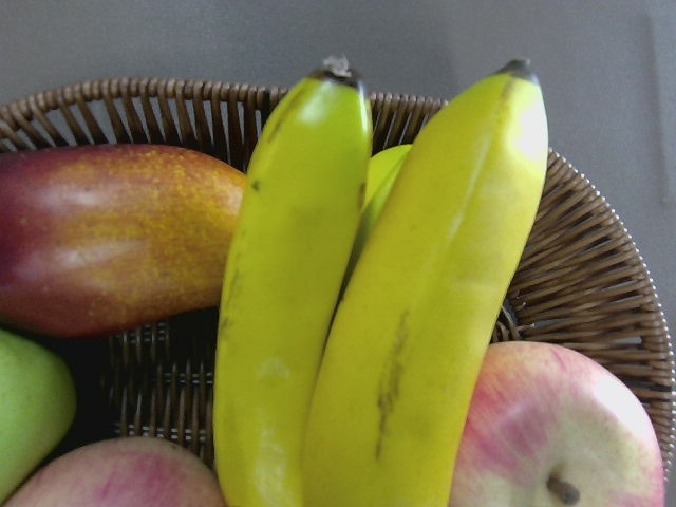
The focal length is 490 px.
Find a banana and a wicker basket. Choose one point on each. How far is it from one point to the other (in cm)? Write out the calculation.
Banana: pixel (416, 314), depth ≈ 12.0 cm
Wicker basket: pixel (581, 295), depth ≈ 20.7 cm
Offset in the image plane ≈ 8.4 cm
Depth offset = 20.7 - 12.0 = 8.7 cm
Total distance = sqrt(offset in the image plane^2 + depth offset^2) = sqrt(8.4^2 + 8.7^2) = 12.1 cm
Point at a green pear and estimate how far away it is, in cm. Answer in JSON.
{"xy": [36, 380], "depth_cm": 14.9}
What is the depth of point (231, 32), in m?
0.223
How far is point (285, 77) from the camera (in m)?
0.226
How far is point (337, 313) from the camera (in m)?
0.139
